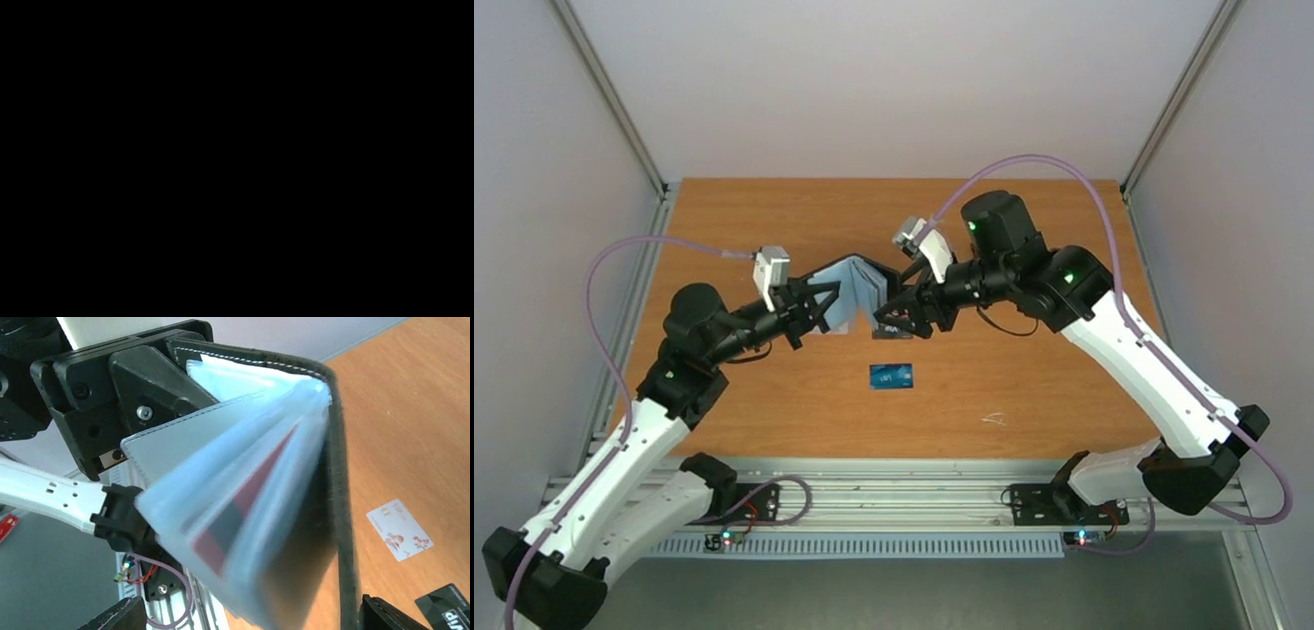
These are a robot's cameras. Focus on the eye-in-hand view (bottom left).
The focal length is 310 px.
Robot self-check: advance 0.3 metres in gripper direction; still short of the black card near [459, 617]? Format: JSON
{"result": false}
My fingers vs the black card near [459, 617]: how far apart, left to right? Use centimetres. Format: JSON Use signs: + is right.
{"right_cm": 24.9}
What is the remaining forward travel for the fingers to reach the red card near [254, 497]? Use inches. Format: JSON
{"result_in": 0.2}
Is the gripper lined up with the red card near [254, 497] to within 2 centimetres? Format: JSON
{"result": false}
